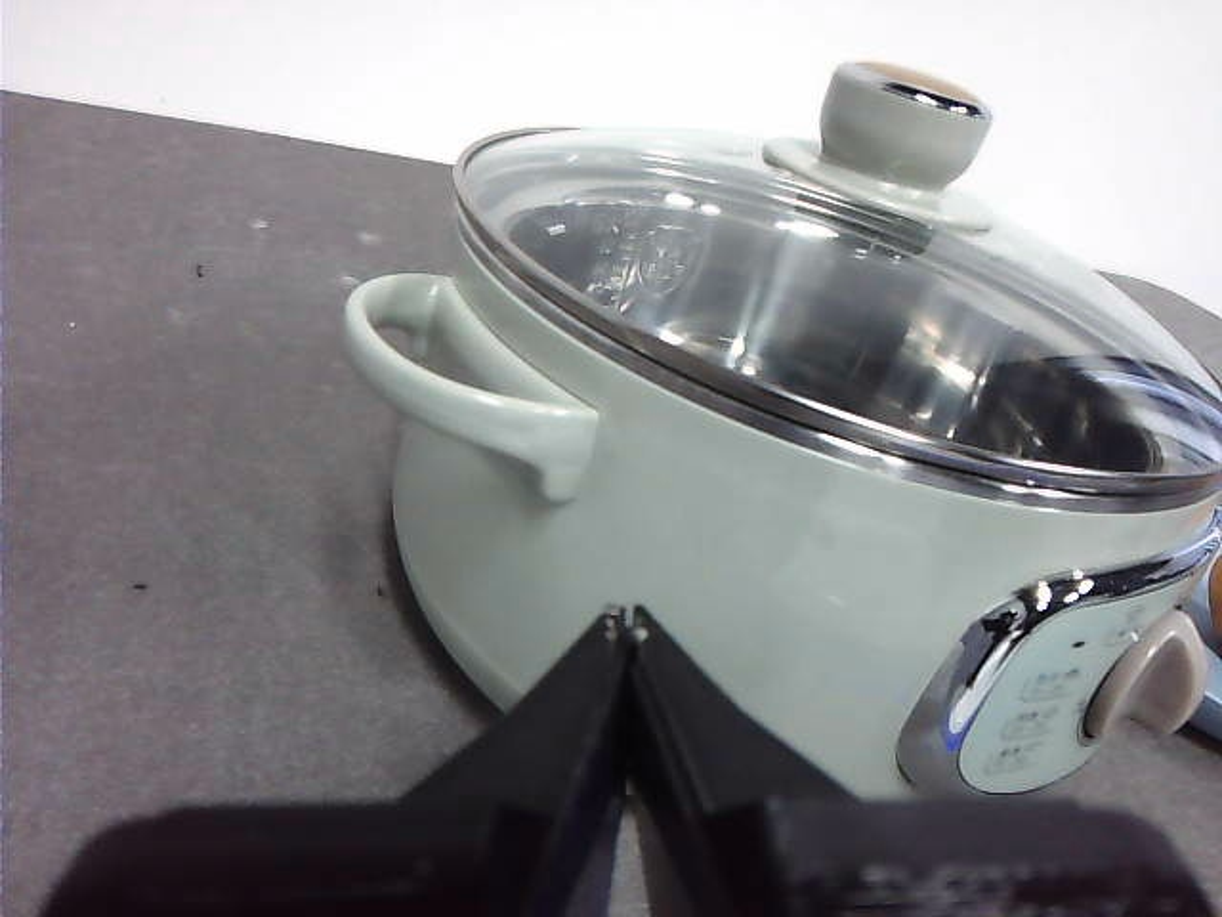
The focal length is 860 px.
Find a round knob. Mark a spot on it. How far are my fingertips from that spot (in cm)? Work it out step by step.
Where the fingertips would meet: at (624, 634), depth ≈ 13.3 cm
Round knob: at (902, 125), depth ≈ 23.0 cm
Forward = object depth - fingertip depth = 23.0 - 13.3 = 9.7 cm
Right of the fingertips ≈ 7.3 cm
Down from the fingertips ≈ -11.5 cm
Distance = √(forward² + right² + down²) = √(9.7² + 7.3² + (-11.5)²) = 16.7 cm
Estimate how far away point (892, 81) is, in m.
0.233
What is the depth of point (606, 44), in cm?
71.5
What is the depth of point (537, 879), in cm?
7.0
